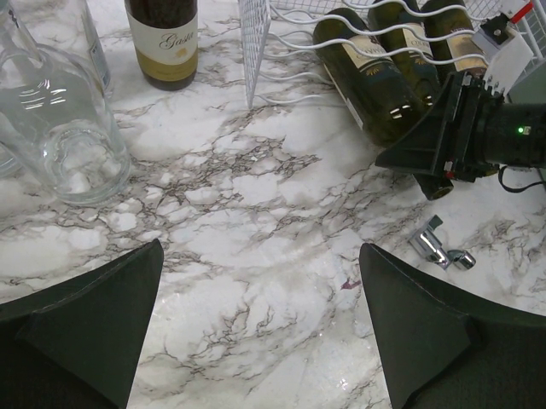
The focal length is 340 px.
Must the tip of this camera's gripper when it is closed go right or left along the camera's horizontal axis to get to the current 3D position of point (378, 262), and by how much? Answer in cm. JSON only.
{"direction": "right", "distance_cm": 4.5}

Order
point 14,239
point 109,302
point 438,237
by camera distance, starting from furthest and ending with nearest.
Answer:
1. point 438,237
2. point 14,239
3. point 109,302

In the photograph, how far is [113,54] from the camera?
445mm

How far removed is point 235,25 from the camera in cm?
50.6

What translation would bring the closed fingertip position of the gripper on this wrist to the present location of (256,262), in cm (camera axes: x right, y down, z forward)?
(-1.6, 4.5, 24.2)

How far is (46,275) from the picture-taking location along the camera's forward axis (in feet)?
1.12

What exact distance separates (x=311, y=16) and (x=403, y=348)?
22.33 inches

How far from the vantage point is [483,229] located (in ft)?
1.56

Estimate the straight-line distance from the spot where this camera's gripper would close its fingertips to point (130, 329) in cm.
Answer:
6.0

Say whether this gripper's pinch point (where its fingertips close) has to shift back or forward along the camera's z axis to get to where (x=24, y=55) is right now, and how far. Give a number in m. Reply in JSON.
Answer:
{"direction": "forward", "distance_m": 0.073}

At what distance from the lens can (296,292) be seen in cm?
39.0

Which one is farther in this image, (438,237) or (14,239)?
(438,237)

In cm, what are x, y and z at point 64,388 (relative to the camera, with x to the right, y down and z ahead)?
(-5.2, 4.4, 8.1)

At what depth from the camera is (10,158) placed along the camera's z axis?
0.36 m

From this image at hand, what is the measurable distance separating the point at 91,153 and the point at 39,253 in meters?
0.13

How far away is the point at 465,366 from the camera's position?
0.07m

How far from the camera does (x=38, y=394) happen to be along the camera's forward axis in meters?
0.07

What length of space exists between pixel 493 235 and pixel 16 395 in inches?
21.55

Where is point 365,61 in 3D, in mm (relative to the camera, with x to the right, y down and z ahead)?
(109, -178, 403)

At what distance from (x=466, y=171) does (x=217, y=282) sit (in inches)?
11.15

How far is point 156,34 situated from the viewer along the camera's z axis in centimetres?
35.4

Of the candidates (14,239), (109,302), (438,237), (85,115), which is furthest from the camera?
(438,237)

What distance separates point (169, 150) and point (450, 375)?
398 millimetres

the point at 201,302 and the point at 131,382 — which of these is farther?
the point at 201,302

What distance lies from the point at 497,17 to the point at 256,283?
0.36 metres

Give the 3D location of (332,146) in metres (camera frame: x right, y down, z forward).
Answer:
(0.079, -0.086, 0.467)

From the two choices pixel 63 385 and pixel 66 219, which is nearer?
pixel 63 385
